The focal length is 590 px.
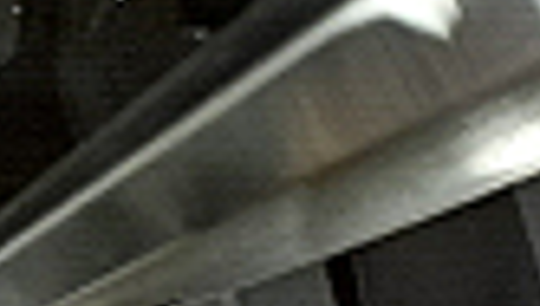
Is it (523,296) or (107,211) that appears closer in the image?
(107,211)

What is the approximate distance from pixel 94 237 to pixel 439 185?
0.255 ft

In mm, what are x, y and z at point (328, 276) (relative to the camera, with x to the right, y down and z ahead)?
(54, 111, 542)

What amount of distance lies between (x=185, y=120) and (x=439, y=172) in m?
0.046

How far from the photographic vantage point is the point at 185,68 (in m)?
0.108

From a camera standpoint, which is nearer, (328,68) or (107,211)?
(328,68)

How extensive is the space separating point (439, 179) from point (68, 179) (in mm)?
78

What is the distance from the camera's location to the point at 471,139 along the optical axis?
9.7 centimetres

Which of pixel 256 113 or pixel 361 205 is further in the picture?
pixel 361 205

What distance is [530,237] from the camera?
1.291 feet

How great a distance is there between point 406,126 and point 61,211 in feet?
0.269

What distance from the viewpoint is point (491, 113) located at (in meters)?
0.090

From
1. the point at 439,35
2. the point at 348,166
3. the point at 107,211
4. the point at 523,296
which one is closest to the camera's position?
the point at 439,35

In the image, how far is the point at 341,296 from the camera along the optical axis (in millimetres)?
545

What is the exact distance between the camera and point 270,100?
9.5 centimetres

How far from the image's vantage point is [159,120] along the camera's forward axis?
0.110 m

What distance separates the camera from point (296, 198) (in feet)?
0.372

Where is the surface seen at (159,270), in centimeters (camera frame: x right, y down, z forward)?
(-2.6, 2.8, 15.2)

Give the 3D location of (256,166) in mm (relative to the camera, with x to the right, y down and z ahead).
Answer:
(-2, 2, 107)

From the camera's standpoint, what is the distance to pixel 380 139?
3.75 inches

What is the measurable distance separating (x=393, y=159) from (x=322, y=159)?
0.041ft

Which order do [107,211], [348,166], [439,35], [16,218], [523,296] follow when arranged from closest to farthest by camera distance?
[439,35] → [348,166] → [107,211] → [16,218] → [523,296]
